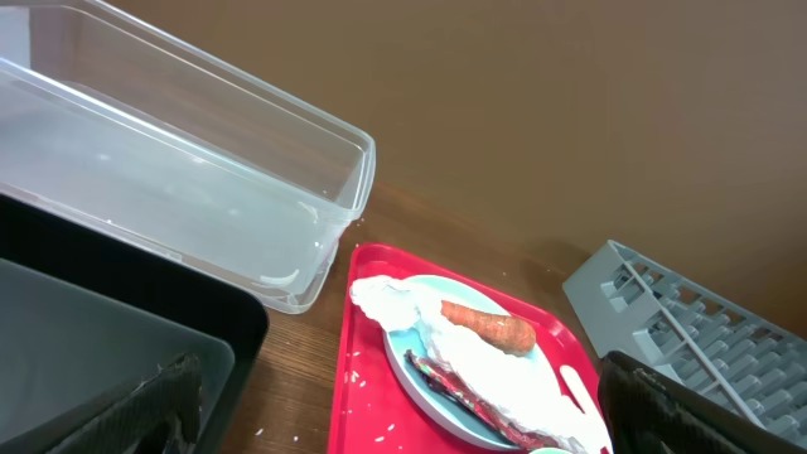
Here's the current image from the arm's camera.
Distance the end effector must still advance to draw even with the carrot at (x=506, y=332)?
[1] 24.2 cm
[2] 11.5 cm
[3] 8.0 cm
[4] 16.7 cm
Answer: [1]
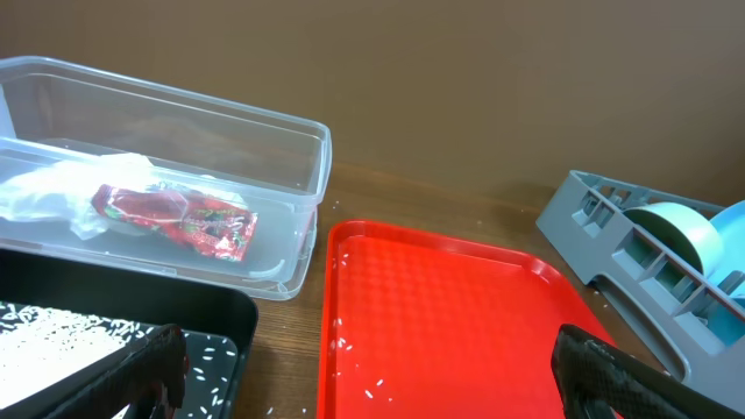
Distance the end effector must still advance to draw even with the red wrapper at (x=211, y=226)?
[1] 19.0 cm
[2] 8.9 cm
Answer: [1]
